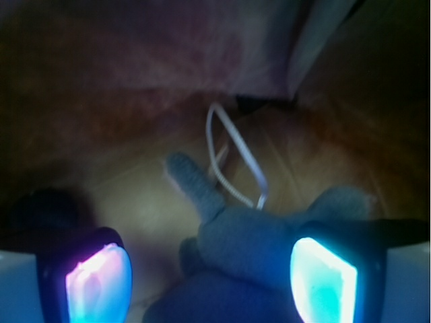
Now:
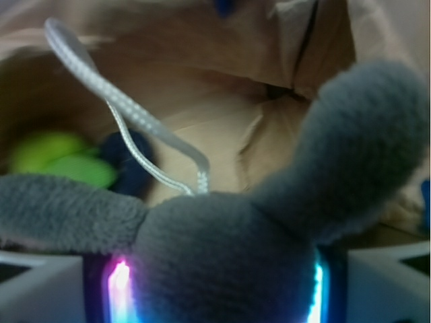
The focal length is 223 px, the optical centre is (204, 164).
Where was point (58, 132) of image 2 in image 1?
out of view
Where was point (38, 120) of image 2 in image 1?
out of view
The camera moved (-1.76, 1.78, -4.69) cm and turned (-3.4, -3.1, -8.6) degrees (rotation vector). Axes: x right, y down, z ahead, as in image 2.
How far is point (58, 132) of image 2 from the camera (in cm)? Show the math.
In image 1: out of view, so can't triangulate
Depth by eye ~ 13.0 cm
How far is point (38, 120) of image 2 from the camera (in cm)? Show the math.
In image 1: out of view, so can't triangulate
Depth by eye ~ 12.8 cm
